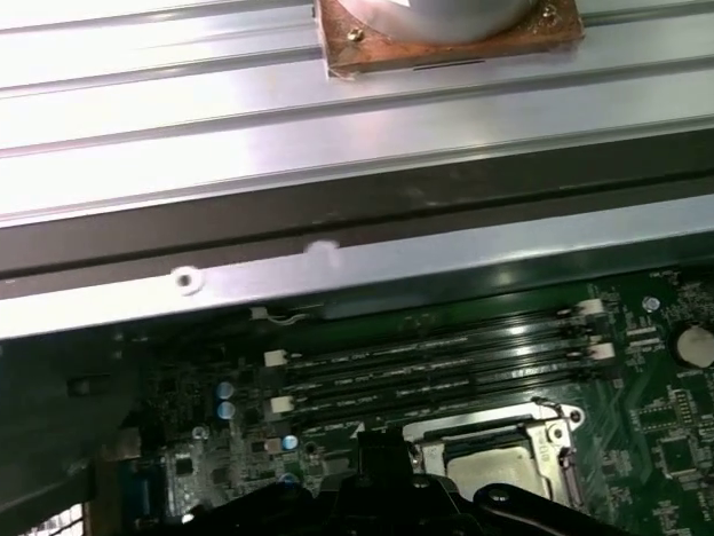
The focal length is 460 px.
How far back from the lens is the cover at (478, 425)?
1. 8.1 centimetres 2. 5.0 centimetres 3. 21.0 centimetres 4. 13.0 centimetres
3. 21.0 centimetres

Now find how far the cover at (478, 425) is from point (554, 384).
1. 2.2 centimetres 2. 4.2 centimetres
2. 4.2 centimetres

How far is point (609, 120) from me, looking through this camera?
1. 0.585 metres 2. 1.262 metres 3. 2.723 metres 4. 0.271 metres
4. 0.271 metres

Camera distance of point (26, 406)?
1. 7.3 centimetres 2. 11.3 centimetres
2. 11.3 centimetres

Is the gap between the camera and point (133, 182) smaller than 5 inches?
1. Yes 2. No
2. No

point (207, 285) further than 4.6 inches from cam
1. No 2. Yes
1. No

